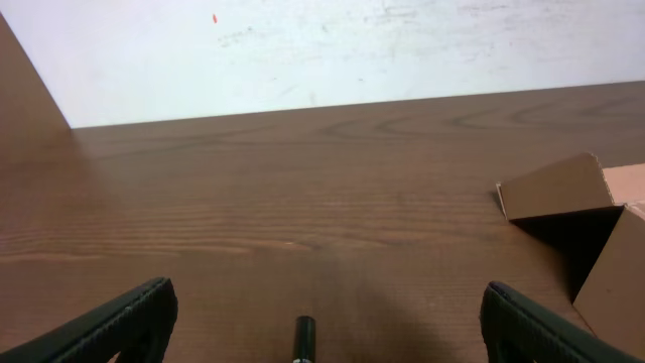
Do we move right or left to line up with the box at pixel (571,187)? Right, judging by the image.
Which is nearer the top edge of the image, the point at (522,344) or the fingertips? The fingertips are nearer the top of the image than the point at (522,344).
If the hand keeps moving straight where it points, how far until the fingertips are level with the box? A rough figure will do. The box is 5 inches ahead.
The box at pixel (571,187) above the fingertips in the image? Yes.
